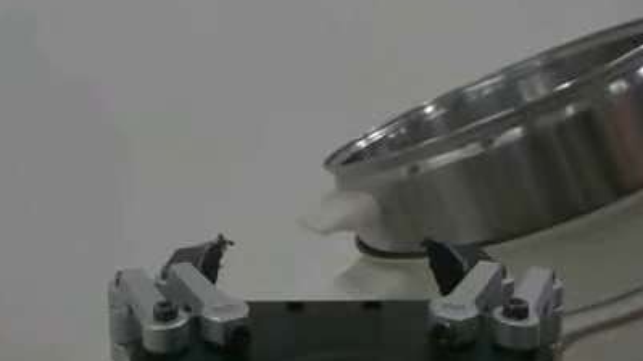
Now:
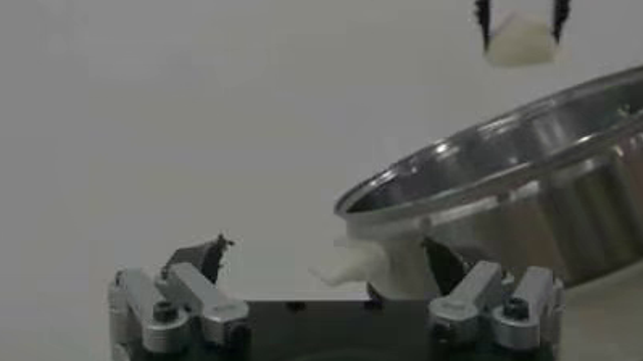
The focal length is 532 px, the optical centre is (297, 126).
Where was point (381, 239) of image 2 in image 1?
[370, 188]
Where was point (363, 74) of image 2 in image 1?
[348, 44]
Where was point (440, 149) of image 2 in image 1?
[428, 110]
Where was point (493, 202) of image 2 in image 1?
[478, 147]
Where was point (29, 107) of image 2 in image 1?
[13, 79]
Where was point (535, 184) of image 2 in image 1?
[518, 130]
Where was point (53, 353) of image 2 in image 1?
[45, 324]
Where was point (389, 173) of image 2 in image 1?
[376, 133]
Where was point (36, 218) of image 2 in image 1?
[23, 191]
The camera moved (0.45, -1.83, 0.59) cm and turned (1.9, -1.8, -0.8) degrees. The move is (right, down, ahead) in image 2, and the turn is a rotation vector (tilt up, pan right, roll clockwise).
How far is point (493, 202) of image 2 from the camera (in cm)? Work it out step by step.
Match in image 1: (478, 147)
Lens distortion: small
Corrected for the turn = (478, 147) rotated by (-1.9, 1.8, 0.8) degrees = (497, 168)
Parallax in y = 168 - 202 = -34 px
Pixels from centre = 168 - 126 = 42 px
Depth = (focal length * move down - pixels from centre * move ahead) / parallax = (532 * (-1.83) - 42 * 0.59) / (-34) = (-973.56 - 24.78) / (-34) = -998.34 / (-34) = 29.4 cm
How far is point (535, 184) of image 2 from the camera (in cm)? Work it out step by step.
Match in image 1: (518, 130)
Lens distortion: small
Corrected for the turn = (518, 130) rotated by (-1.9, 1.8, 0.8) degrees = (538, 151)
Parallax in y = 151 - 184 = -33 px
Pixels from centre = 151 - 126 = 25 px
Depth = (focal length * move down - pixels from centre * move ahead) / parallax = (532 * (-1.83) - 25 * 0.59) / (-33) = (-973.56 - 14.75) / (-33) = -988.31 / (-33) = 29.9 cm
